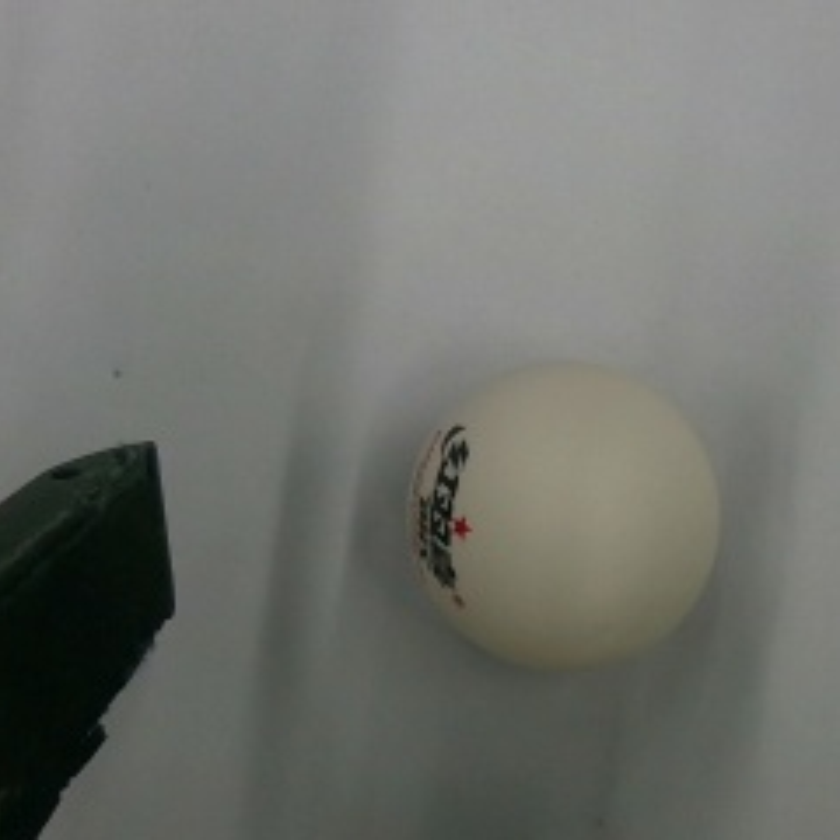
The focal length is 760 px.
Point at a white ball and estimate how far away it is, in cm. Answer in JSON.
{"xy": [561, 484], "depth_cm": 8.5}
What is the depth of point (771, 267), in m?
0.123
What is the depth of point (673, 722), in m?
0.121
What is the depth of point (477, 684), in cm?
12.2
